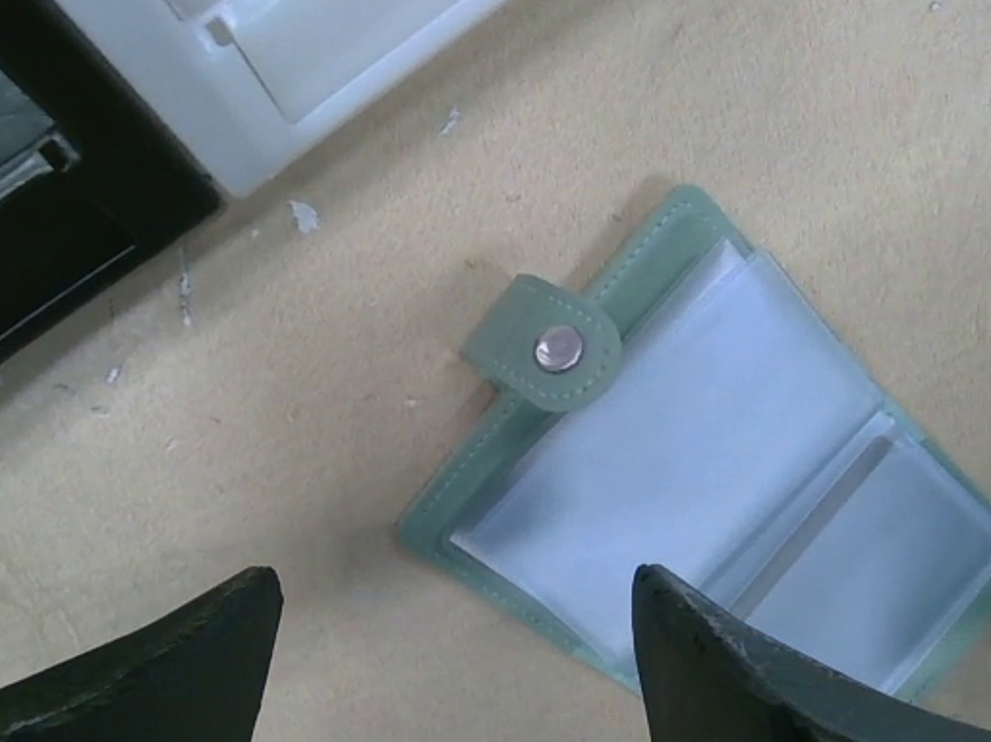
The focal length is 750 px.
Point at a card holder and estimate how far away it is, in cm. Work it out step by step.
Pixel: (709, 439)
Opposite edges: (561, 644), (851, 354)
Size in the image = sqrt((851 - 561)^2 + (644 - 354)^2) = 410 px
Real size ≈ 10.4 cm
Depth = focal length * real size / size in the image = 750 * 10.4 / 410 = 19.0 cm
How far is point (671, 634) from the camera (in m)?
0.116
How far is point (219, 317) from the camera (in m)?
0.161
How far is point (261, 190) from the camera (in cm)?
15.6
